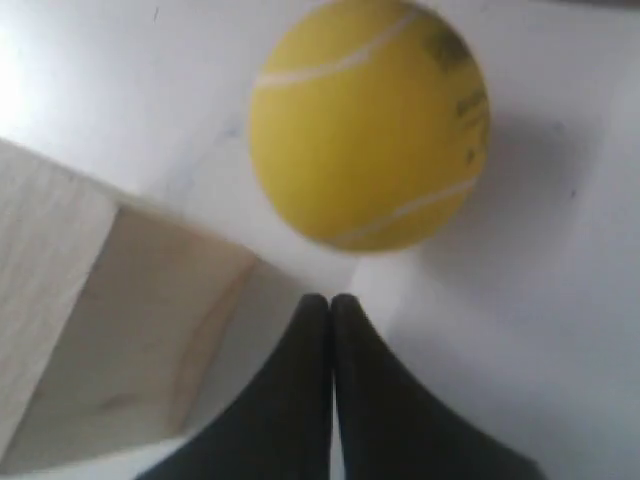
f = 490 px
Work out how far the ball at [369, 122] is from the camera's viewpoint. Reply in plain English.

About 0.092 m.

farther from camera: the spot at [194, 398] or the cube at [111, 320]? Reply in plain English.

It's the spot at [194, 398].

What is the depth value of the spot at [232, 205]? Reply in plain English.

About 0.172 m.

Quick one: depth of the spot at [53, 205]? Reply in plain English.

Looks like 0.117 m.

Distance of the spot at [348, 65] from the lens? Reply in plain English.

About 0.092 m.

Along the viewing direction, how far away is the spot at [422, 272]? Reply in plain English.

The depth is 0.146 m.

